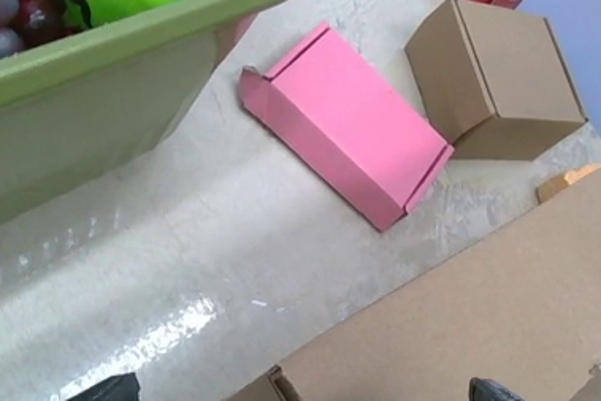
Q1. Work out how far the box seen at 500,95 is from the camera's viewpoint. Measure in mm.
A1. About 446mm.

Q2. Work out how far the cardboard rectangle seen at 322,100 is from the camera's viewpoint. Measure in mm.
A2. About 405mm.

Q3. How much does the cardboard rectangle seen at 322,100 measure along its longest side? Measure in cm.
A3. I make the cardboard rectangle seen at 322,100 about 12.9cm.

